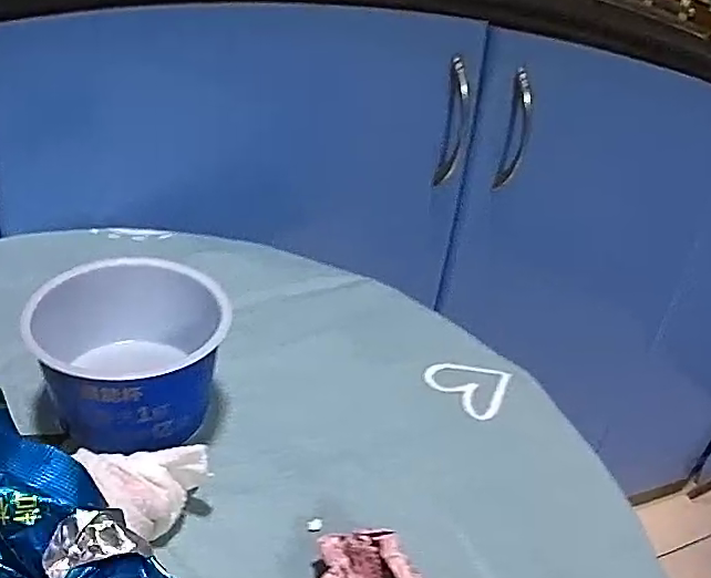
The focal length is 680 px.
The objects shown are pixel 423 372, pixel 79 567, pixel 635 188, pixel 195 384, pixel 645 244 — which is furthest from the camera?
pixel 645 244

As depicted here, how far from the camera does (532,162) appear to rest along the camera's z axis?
1.959ft

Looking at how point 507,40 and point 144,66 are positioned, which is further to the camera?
point 507,40

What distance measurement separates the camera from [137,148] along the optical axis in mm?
441

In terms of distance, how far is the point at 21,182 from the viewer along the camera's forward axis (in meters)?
0.41

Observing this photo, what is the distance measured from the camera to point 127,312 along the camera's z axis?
0.30m

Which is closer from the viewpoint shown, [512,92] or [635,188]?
[512,92]

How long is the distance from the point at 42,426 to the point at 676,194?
68.7 cm

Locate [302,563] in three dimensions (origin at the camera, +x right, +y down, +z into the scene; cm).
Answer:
(-1.7, 10.0, 23.6)

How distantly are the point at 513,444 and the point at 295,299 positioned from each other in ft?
0.48

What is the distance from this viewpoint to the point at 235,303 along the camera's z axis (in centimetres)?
37.4

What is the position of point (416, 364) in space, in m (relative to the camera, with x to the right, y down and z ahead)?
(0.032, 0.038, 0.354)

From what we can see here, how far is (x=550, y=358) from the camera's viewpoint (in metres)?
0.77

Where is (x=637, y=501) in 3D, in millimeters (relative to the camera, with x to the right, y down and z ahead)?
(535, 340, 1140)

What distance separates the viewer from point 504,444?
314mm

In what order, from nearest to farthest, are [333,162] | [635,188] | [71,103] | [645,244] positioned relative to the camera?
[71,103], [333,162], [635,188], [645,244]

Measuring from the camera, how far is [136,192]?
0.46 m

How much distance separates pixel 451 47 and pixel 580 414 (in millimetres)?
544

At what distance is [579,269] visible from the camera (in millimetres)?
704

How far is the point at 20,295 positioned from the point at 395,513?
0.798ft

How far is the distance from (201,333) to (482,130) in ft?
1.16

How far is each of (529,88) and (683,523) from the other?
94.4cm

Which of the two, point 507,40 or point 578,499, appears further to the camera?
point 507,40
